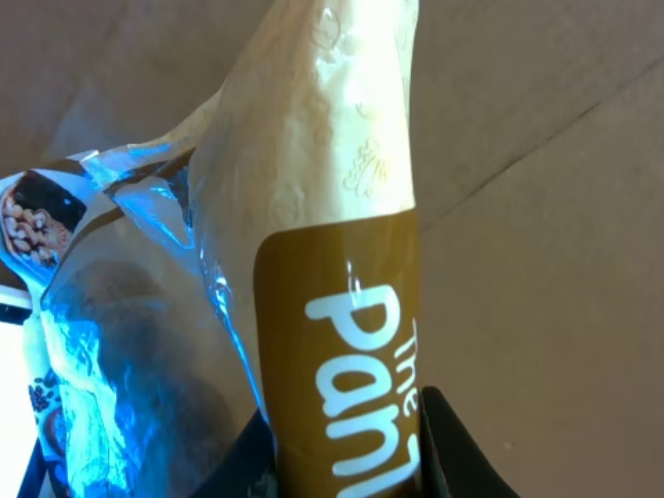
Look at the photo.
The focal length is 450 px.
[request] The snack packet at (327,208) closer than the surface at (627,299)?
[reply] Yes.
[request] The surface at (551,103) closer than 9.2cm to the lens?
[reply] No.
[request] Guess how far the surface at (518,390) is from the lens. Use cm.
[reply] ~27.2cm.
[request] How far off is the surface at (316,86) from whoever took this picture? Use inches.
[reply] ~2.5in.
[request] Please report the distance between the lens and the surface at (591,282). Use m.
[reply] ~0.211m.
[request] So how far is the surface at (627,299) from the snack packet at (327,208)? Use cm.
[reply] ~21.5cm.
